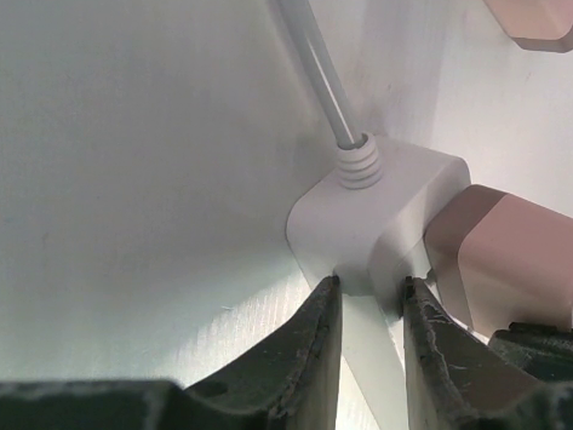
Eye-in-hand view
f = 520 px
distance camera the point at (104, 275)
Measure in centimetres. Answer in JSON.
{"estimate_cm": 11.9}
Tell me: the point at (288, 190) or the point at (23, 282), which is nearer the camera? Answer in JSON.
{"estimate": "point at (23, 282)"}
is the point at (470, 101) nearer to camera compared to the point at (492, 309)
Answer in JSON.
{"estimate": false}
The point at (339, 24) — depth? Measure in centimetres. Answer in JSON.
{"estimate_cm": 14.2}
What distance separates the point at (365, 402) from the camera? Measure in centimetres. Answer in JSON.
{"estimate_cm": 20.3}
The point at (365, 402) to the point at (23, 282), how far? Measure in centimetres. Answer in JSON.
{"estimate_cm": 13.9}
